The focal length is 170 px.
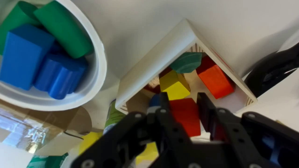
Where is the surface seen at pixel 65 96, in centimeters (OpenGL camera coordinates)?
(-9.3, -1.3, -18.7)

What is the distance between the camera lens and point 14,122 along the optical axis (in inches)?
8.53

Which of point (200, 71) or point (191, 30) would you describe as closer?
point (191, 30)

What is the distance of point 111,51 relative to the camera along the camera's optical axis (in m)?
0.232

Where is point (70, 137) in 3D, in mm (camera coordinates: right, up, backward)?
(-112, -74, -241)

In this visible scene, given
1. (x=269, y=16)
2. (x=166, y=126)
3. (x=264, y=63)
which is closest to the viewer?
(x=166, y=126)

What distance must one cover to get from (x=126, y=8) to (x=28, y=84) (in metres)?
0.131

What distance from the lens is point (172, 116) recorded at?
119 mm

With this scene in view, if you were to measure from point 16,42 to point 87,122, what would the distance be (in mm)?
143

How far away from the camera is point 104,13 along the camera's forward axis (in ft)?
0.665

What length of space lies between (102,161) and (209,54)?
0.439 feet

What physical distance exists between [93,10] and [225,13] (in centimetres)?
15.6

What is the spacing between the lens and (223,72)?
0.705ft

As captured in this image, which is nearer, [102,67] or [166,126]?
[166,126]

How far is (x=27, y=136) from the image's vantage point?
0.770 feet

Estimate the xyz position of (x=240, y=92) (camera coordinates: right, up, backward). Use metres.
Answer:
(0.122, -0.010, -0.231)

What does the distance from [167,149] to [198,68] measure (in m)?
0.153

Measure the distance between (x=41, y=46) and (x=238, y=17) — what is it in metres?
0.217

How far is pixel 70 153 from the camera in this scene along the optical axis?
343 mm

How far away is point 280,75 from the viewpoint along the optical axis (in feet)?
0.769

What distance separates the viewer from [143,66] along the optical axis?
21.6cm

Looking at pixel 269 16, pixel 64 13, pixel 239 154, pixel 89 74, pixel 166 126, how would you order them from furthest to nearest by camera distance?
pixel 269 16 → pixel 89 74 → pixel 64 13 → pixel 166 126 → pixel 239 154

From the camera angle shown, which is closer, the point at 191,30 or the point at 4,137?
the point at 191,30
